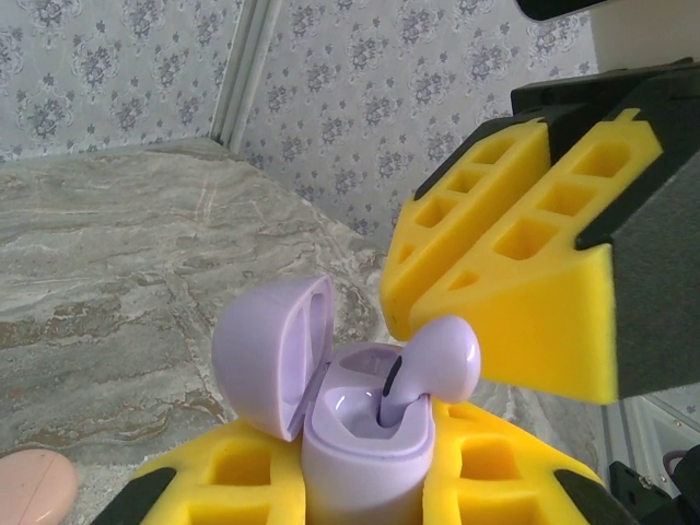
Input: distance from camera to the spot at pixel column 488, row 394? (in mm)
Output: Approximately 488 mm.
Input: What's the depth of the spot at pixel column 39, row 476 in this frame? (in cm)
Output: Approximately 23.5 cm.
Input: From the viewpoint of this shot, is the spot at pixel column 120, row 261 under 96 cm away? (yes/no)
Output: Yes.
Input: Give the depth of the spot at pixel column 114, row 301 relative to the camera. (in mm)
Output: Approximately 376 mm.
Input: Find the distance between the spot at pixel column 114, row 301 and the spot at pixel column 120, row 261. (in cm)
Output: Approximately 5.5 cm.
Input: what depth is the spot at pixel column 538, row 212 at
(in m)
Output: Approximately 0.086 m.
